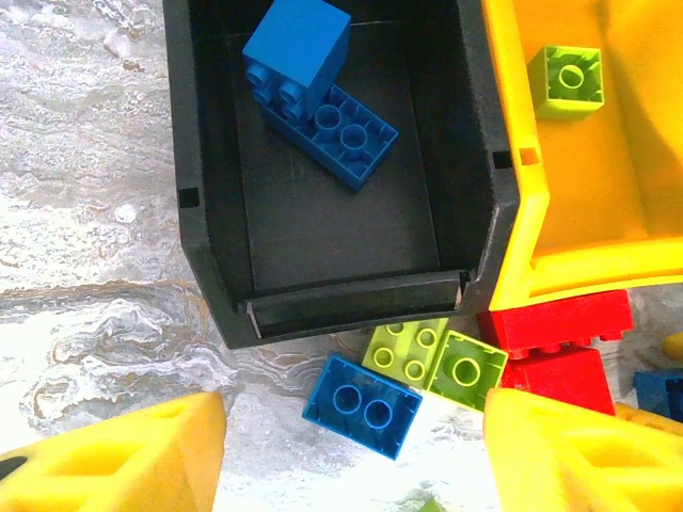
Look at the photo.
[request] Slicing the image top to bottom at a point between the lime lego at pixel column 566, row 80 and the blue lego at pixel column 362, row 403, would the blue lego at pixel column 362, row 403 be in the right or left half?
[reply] left
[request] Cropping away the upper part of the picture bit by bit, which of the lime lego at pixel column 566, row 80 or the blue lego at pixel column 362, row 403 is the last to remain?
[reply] the blue lego
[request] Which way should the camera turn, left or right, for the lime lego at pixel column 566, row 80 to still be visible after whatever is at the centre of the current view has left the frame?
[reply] right
